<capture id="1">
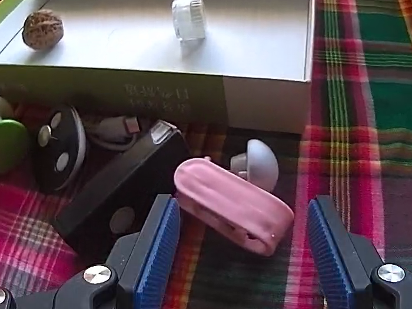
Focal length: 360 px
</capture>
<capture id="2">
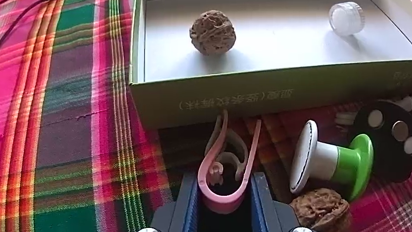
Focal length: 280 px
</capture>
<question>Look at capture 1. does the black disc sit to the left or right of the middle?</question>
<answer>left</answer>
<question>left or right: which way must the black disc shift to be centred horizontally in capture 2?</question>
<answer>left</answer>
